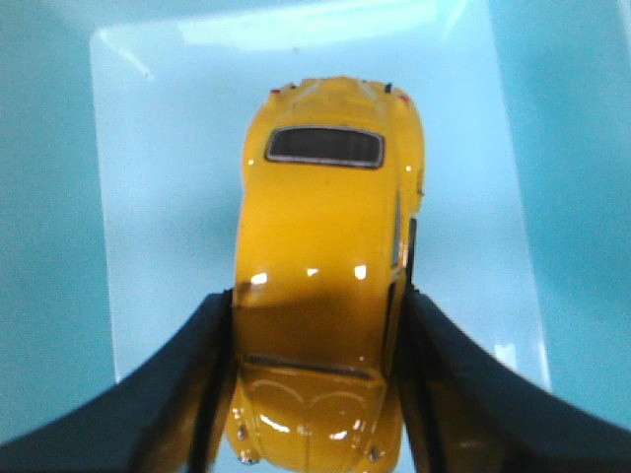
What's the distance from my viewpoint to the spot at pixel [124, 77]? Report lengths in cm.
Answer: 27.8 centimeters
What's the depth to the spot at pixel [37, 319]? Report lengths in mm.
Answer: 208 millimeters
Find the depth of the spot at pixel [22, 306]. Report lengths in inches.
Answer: 7.9 inches
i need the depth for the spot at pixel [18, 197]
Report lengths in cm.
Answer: 20.4 centimeters
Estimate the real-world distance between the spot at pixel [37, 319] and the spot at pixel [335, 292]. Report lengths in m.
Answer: 0.164 meters
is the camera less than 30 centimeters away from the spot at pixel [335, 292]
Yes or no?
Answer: yes
